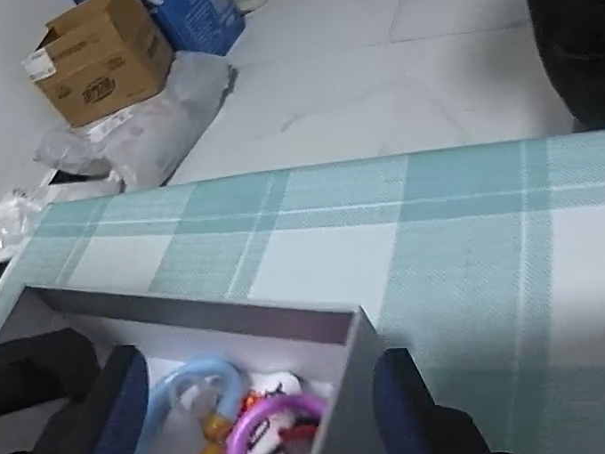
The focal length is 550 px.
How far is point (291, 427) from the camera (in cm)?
19.0
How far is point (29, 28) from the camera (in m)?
1.20
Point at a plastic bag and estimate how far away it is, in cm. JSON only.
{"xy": [136, 144], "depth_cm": 109.4}
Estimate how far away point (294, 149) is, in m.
1.03
